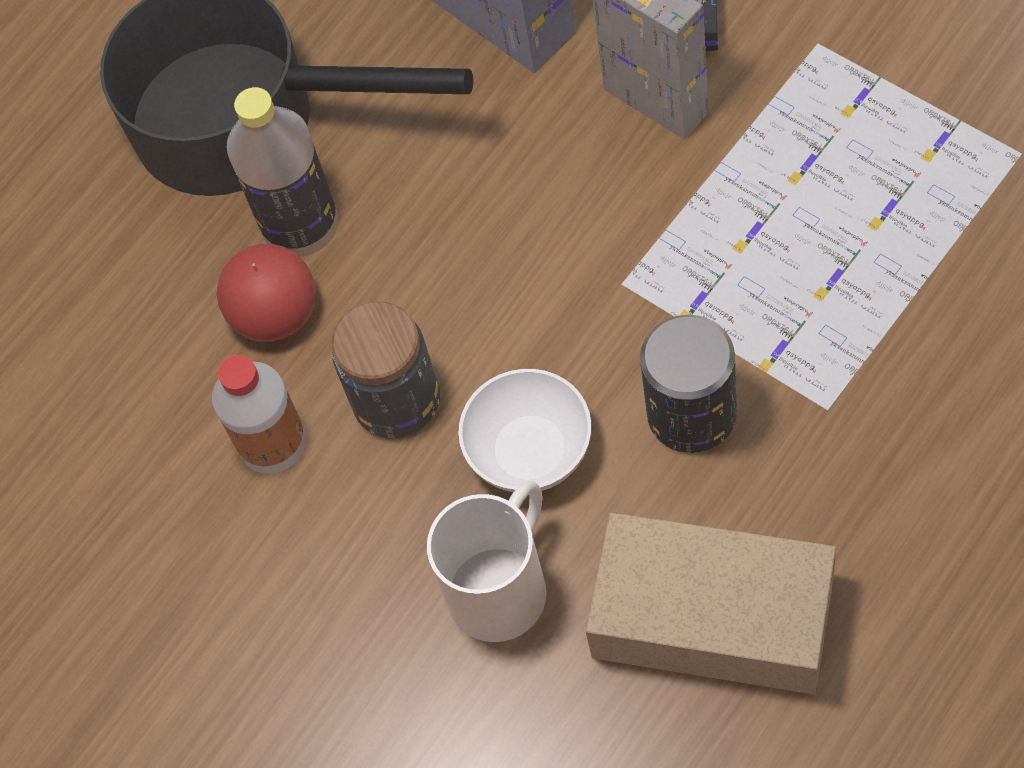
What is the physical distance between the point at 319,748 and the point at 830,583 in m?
0.417

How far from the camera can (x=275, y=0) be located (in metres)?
1.979

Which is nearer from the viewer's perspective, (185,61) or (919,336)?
(919,336)

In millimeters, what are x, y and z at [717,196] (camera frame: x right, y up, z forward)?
(178, 163, 1832)

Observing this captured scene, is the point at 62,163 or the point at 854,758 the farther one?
the point at 62,163

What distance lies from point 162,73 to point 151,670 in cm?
57.8

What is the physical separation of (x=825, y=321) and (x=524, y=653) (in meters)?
0.380

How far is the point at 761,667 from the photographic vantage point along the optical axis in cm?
159.4

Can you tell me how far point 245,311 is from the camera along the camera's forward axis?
5.773 ft

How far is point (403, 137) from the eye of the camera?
6.218 ft

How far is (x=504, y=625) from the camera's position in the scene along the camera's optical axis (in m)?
1.644

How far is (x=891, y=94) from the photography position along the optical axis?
1.858 m

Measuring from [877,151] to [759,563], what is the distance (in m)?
0.425

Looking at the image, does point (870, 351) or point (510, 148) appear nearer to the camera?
point (870, 351)

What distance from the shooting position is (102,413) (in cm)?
180.5

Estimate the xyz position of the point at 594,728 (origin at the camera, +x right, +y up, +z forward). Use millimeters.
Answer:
(64, -267, 1634)

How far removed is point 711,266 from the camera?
1.802 metres
